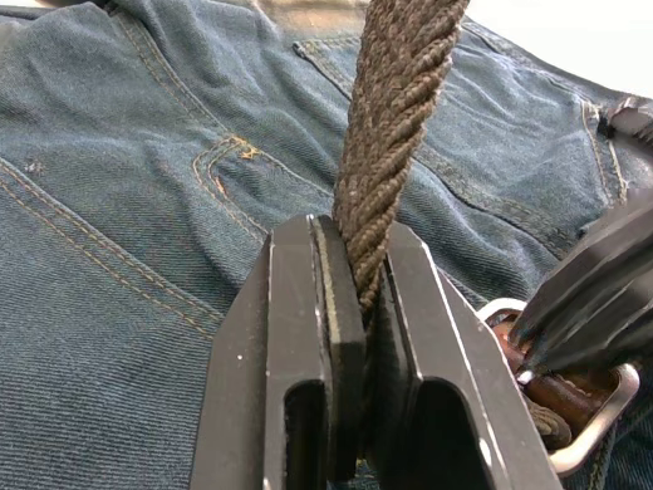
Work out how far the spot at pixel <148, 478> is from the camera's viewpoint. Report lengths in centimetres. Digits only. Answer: 12.2
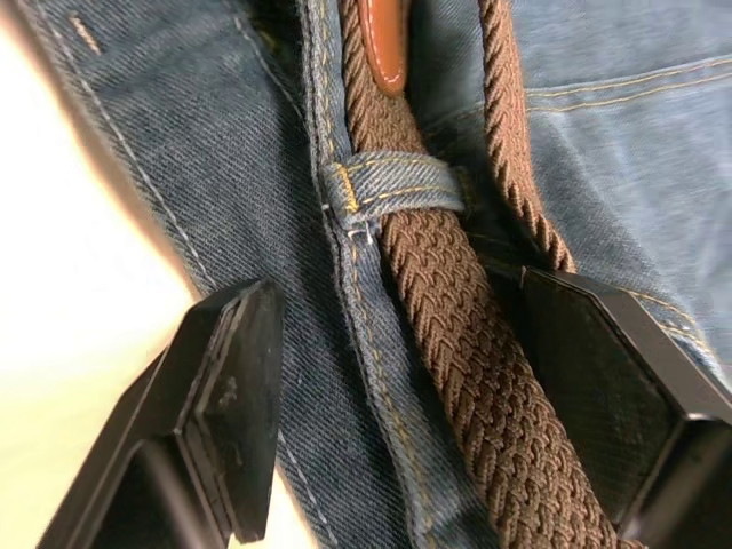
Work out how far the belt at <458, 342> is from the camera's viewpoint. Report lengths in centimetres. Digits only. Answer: 9.0
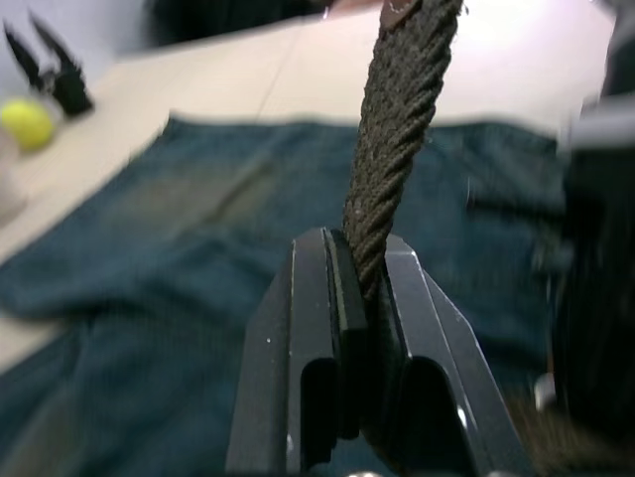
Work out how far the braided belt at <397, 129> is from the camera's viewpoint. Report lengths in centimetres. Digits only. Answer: 7.1
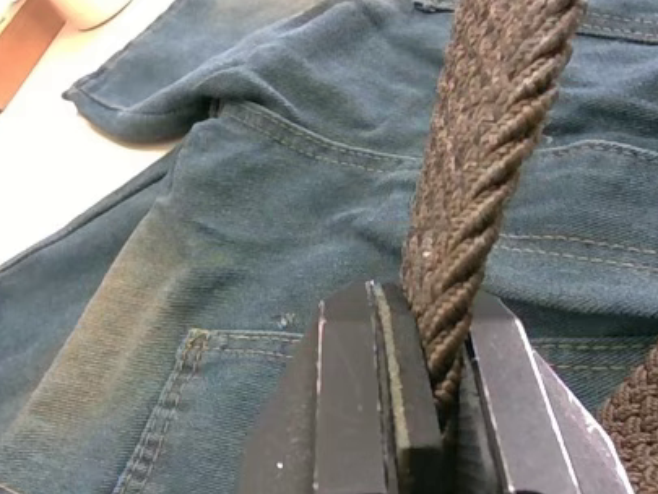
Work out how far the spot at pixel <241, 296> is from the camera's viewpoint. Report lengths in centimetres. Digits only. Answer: 25.5
